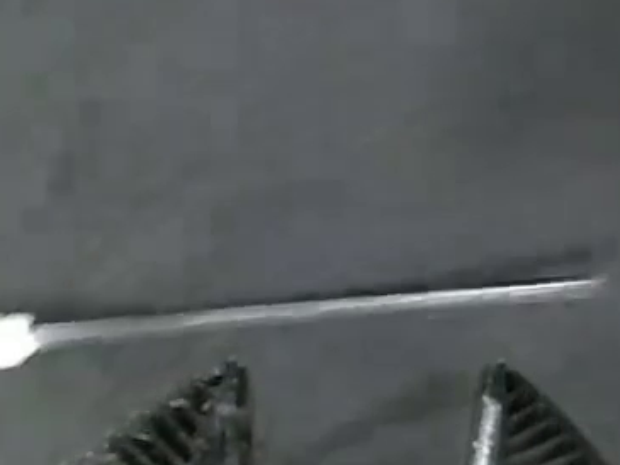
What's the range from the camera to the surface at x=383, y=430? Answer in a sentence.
The surface at x=383, y=430 has a depth from the camera of 19.9 cm.
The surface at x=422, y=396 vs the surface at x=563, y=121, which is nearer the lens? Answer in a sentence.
Of the surface at x=422, y=396 and the surface at x=563, y=121, the one in front from the camera's view is the surface at x=563, y=121.
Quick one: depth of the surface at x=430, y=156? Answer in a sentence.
Looking through the camera, the surface at x=430, y=156 is about 16.4 cm away.
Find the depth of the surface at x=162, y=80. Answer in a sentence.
Along the camera's viewing axis, the surface at x=162, y=80 is 16.0 cm out.
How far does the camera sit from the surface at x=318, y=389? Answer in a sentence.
The z-distance from the camera to the surface at x=318, y=389 is 19.4 cm.
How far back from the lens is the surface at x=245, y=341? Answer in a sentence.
From the viewpoint of this photo, the surface at x=245, y=341 is 18.8 cm away.
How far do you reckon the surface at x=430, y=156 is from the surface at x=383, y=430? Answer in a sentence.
As the crow flies, the surface at x=430, y=156 to the surface at x=383, y=430 is 7.6 cm.
